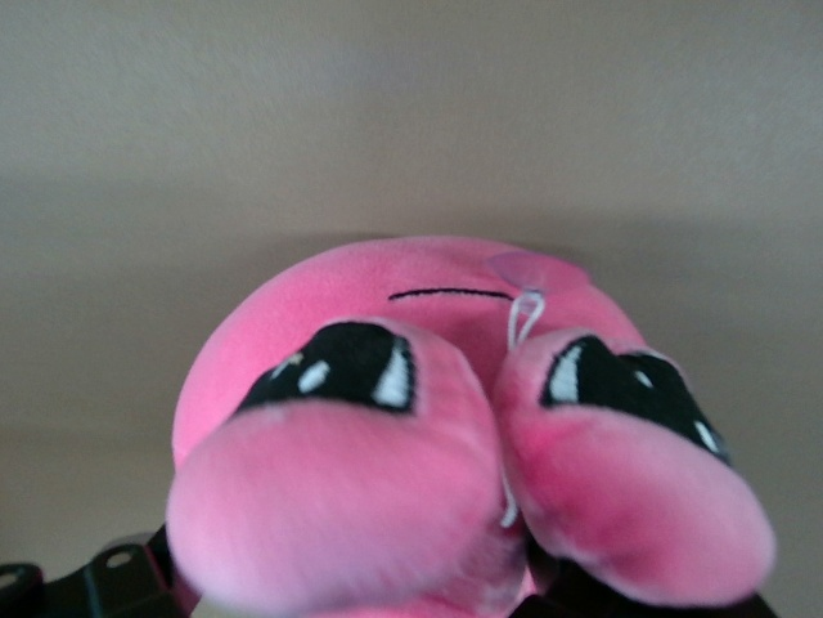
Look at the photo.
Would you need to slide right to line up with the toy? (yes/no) Yes.
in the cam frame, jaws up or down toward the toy up
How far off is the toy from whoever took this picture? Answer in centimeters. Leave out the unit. 10
